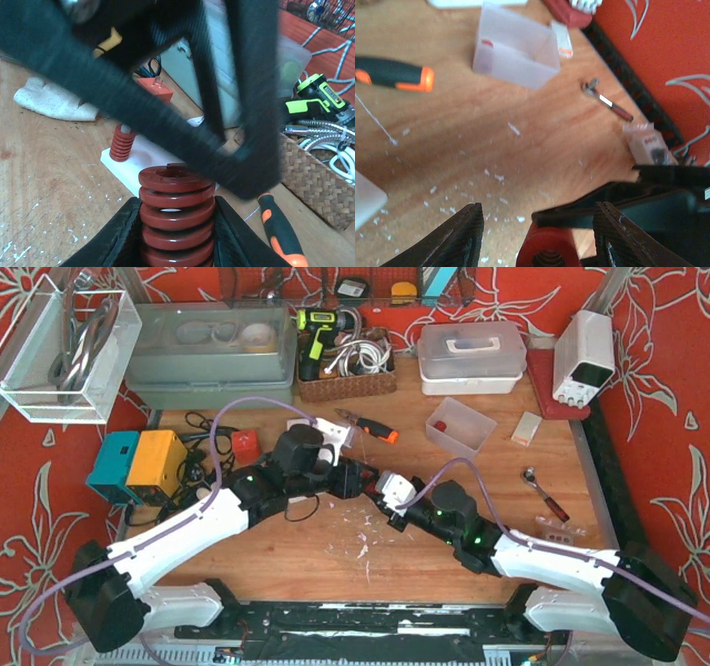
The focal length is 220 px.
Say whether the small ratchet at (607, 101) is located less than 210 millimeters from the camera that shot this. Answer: no
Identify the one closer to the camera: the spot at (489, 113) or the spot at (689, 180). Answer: the spot at (689, 180)
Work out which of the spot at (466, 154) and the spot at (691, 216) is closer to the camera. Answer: the spot at (691, 216)
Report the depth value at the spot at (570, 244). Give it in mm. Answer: ~99 millimeters
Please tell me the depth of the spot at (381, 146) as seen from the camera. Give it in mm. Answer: ~262 millimeters
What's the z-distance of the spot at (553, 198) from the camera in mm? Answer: ~346 millimeters
